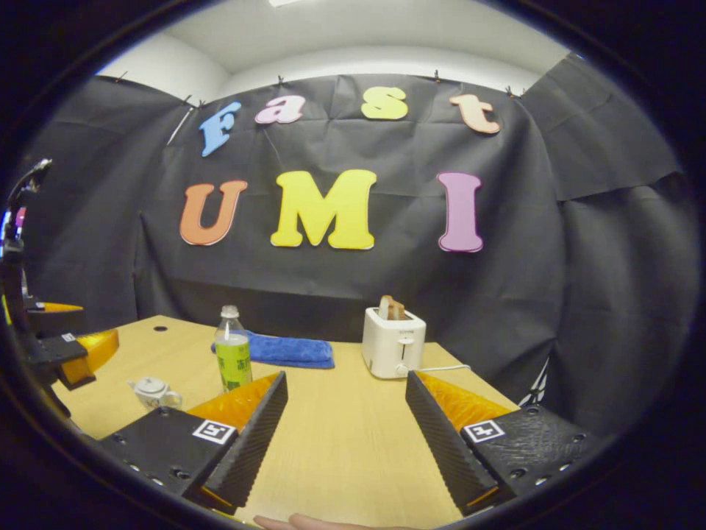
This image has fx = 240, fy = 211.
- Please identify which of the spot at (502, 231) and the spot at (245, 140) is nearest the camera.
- the spot at (502, 231)
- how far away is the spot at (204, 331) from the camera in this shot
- 72.1 cm
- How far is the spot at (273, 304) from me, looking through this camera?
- 77.5 cm
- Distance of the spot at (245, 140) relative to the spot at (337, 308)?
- 94.2 cm
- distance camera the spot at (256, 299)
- 78.3 cm
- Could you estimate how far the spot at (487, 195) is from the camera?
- 66.1 cm
